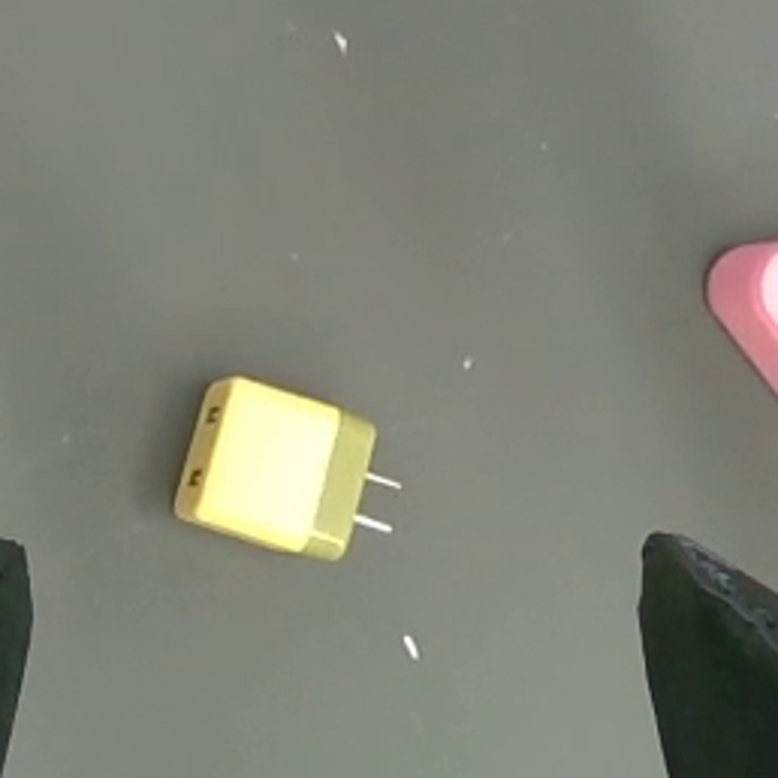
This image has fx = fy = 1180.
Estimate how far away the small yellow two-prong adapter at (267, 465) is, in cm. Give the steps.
Real size: about 4.9 cm
Edge pixels: (190, 443), (361, 492)
Size in pixels = sqrt((361 - 190)^2 + (492 - 443)^2) = 178 px
Depth = focal length * real size / size in pixels = 1180 * 4.9 / 178 = 32.5 cm
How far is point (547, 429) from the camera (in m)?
0.39
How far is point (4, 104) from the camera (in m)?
0.32
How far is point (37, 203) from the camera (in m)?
0.32
